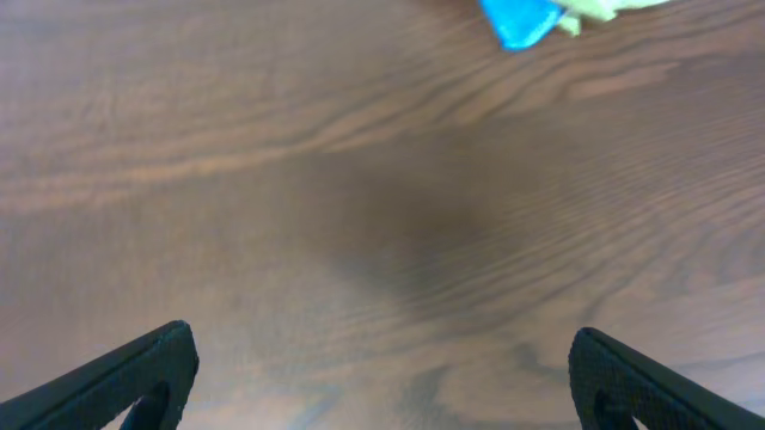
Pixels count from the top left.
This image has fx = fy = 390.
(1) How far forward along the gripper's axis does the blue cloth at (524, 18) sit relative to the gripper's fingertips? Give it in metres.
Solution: 0.335 metres
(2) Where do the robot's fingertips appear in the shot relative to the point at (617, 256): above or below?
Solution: below
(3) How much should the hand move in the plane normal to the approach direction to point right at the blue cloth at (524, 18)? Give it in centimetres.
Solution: right: 13.4 centimetres, then up: 8.8 centimetres
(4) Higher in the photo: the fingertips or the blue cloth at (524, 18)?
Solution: the blue cloth at (524, 18)
